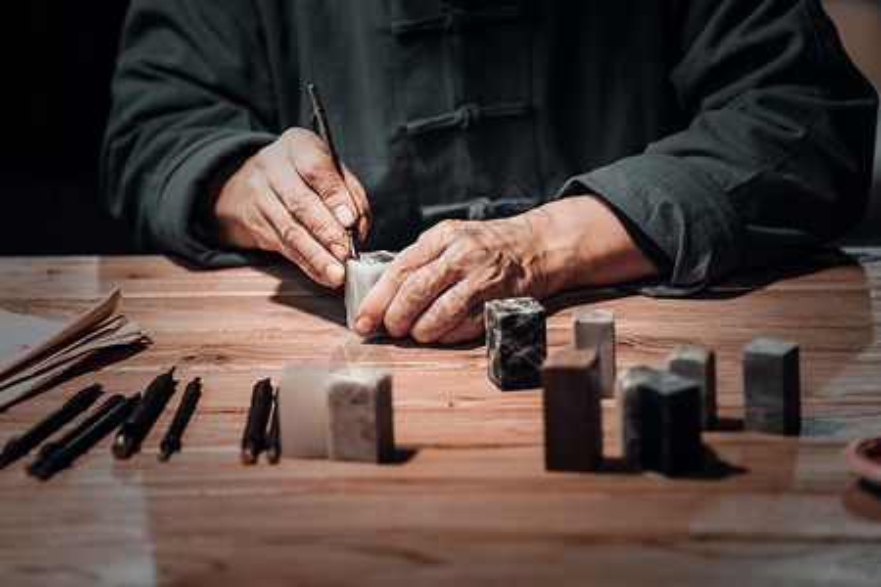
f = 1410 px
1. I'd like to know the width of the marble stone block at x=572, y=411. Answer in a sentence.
The estimated width of the marble stone block at x=572, y=411 is 3.1 cm.
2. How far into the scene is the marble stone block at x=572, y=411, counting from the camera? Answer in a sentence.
From where the picture was taken, the marble stone block at x=572, y=411 is about 78.7 cm away.
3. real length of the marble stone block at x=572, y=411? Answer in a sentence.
Based on the photo, the length of the marble stone block at x=572, y=411 is estimated at 6.8 cm.
